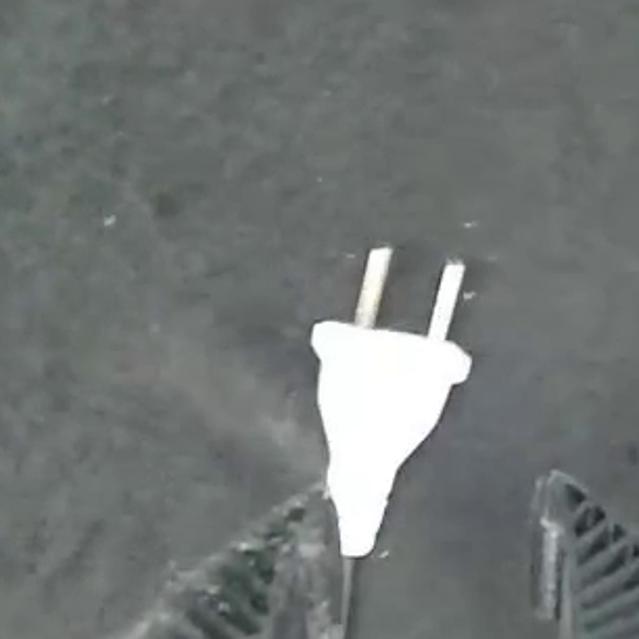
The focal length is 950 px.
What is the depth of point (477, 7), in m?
0.157
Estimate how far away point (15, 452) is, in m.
0.150
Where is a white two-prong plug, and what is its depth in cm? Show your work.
Pixel: (385, 381)
Opposite edges: (320, 406), (445, 397)
Size in pixels = sqrt((445 - 320)^2 + (406 - 397)^2) = 125 px
Actual size: about 2.2 cm
Depth = focal length * actual size / size in pixels = 950 * 2.2 / 125 = 16.7 cm
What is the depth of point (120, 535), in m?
0.156
